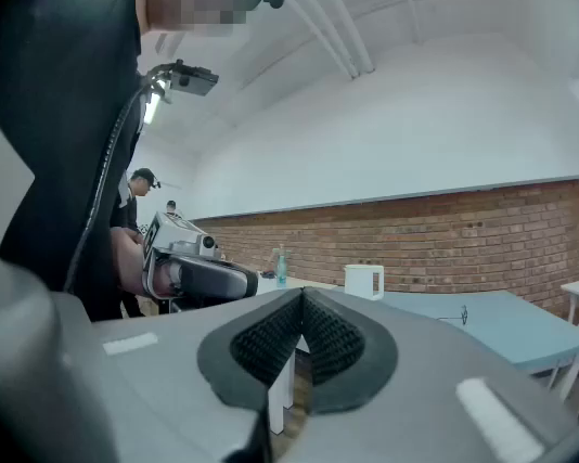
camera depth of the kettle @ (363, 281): 74 centimeters
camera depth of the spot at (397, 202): 104 centimeters
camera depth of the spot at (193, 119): 251 centimeters
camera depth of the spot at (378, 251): 111 centimeters
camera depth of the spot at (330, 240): 139 centimeters
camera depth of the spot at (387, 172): 98 centimeters
